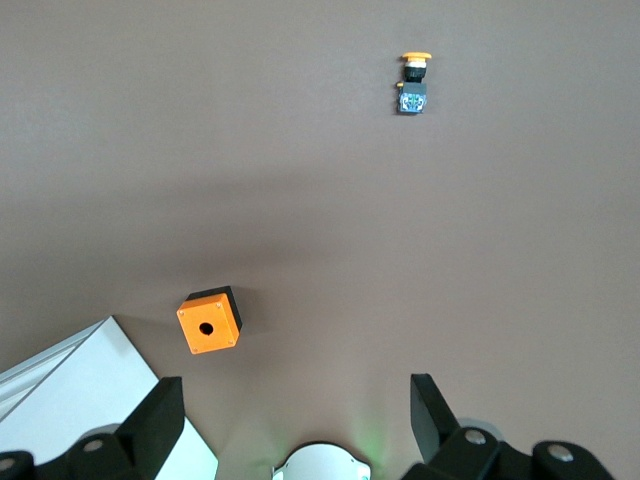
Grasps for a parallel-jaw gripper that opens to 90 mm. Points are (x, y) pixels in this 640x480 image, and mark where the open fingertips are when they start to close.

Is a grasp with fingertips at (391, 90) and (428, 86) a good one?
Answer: Yes

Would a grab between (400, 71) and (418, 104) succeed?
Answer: No

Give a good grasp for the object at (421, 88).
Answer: [[389, 83], [430, 85]]

